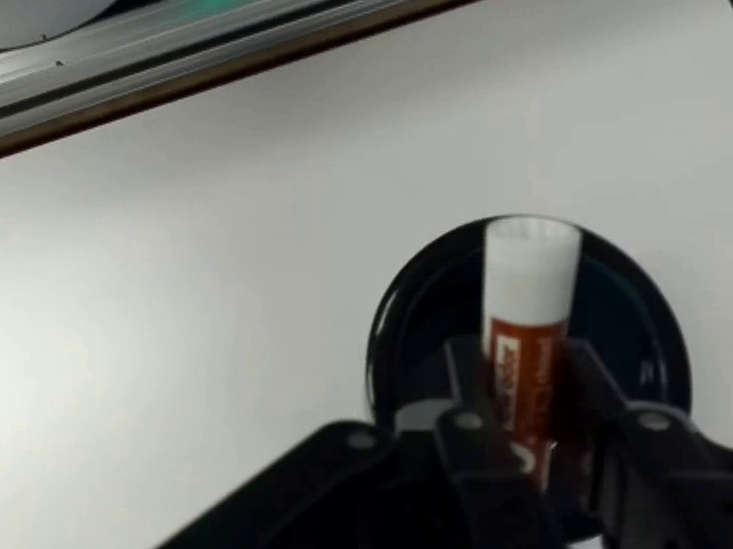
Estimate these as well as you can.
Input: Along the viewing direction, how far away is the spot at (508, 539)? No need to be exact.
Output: 9 cm
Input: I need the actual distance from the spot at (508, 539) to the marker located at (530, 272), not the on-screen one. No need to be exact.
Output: 6 cm
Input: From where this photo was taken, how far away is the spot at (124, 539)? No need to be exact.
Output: 30 cm
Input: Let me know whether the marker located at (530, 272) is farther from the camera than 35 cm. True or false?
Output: False
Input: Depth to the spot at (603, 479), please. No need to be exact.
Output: 13 cm
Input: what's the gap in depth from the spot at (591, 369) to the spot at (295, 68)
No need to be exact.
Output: 20 cm
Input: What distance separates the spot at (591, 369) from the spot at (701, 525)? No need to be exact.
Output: 6 cm
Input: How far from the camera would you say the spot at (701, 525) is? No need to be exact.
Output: 9 cm
